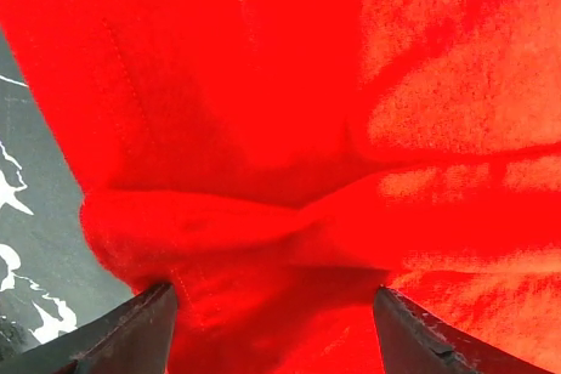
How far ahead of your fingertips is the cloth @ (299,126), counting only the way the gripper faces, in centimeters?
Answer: approx. 2.2 centimeters
